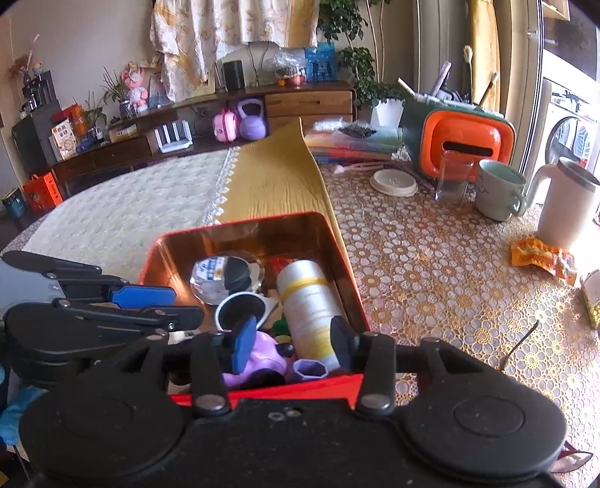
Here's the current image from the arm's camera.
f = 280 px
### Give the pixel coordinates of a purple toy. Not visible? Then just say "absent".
(263, 360)

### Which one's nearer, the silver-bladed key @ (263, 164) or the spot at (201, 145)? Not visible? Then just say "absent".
absent

